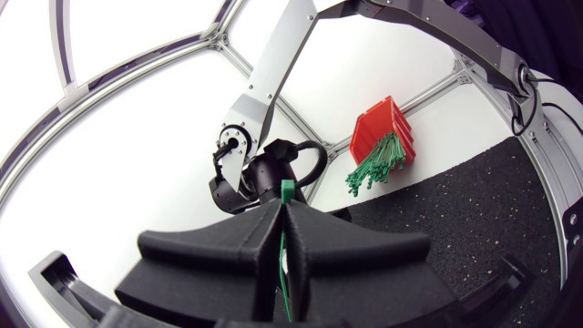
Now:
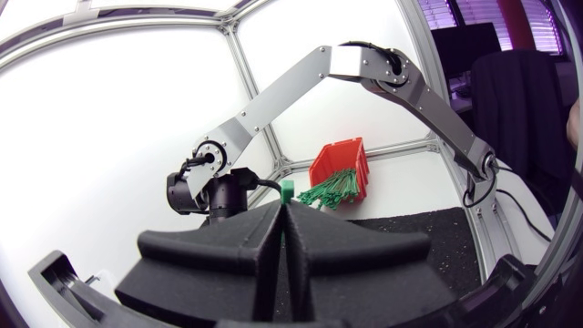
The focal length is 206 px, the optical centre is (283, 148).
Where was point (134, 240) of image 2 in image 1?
hidden
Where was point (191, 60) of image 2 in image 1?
[196, 88]
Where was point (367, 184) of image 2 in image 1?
[413, 141]
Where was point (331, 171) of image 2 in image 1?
[373, 141]
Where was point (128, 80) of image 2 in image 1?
[144, 132]
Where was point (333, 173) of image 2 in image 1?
[376, 142]
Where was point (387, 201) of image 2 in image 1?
[438, 154]
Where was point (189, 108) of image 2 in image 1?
[213, 133]
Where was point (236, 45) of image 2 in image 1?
[233, 54]
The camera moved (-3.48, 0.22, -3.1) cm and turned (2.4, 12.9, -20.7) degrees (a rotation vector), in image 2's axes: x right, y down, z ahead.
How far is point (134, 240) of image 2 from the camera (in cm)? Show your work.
In image 1: hidden, so can't triangulate
Depth ≈ 40.5 cm
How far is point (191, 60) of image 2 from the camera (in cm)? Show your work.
In image 1: (196, 88)
Lens distortion: too large to triangulate
Depth ≈ 66.4 cm
